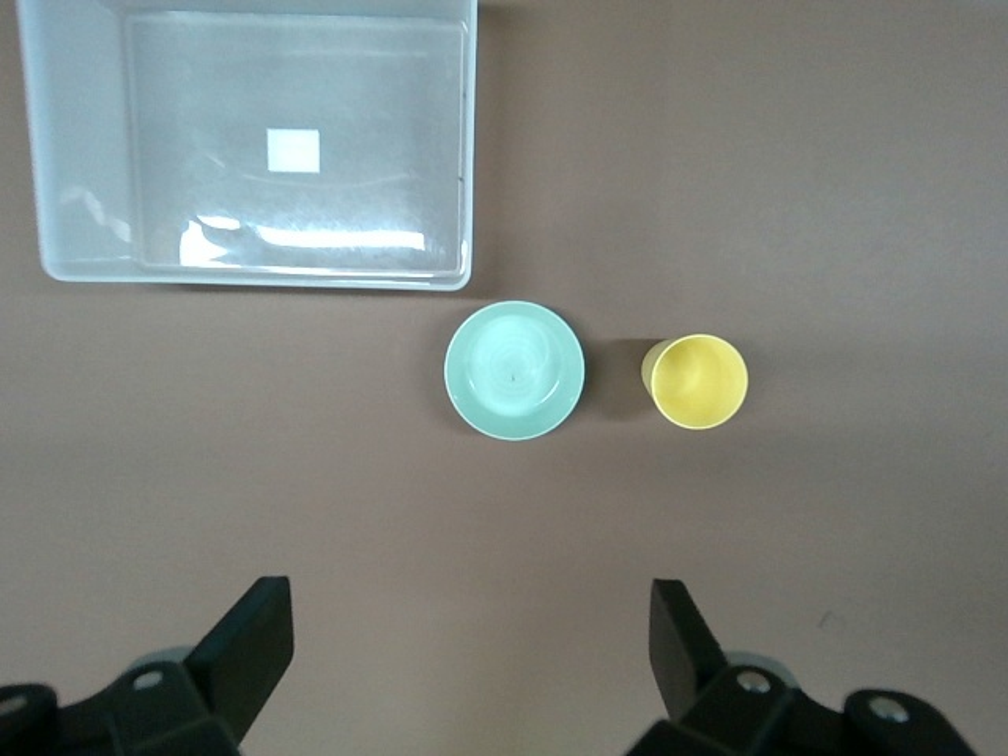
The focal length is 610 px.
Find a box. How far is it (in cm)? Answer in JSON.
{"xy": [380, 140], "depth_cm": 53.2}
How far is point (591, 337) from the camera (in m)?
0.561
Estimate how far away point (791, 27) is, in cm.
52.2
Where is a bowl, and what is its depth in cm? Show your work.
Pixel: (515, 370)
Edges: (444, 370), (585, 370)
Size in pixels = 585 - 444 = 141 px
True size ~ 12.5 cm
Depth = focal length * true size / size in pixels = 610 * 12.5 / 141 = 54.1 cm
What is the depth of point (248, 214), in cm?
54.0
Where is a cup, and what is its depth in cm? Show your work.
Pixel: (696, 380)
Edges: (695, 334), (695, 429)
Size in pixels = 429 - 334 = 95 px
True size ~ 8.3 cm
Depth = focal length * true size / size in pixels = 610 * 8.3 / 95 = 53.3 cm
